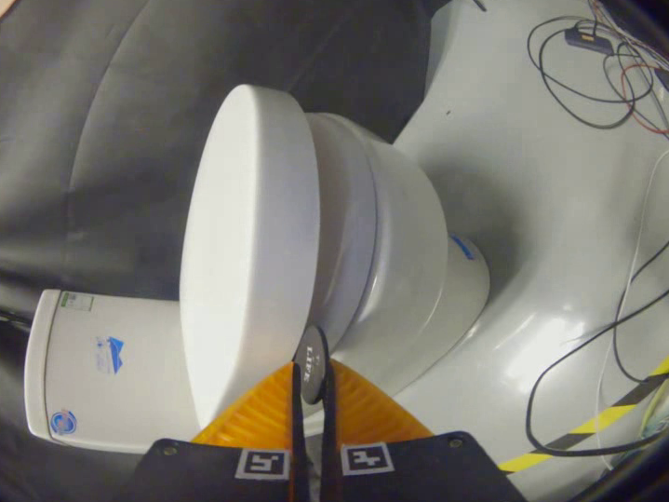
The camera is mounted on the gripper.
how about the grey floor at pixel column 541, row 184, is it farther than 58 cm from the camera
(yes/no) no
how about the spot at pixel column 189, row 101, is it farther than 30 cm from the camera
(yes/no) yes
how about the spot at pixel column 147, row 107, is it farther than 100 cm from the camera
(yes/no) no
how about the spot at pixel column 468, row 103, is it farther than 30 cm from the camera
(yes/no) yes
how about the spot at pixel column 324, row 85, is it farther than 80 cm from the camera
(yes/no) no
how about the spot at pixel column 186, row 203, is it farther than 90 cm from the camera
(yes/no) no
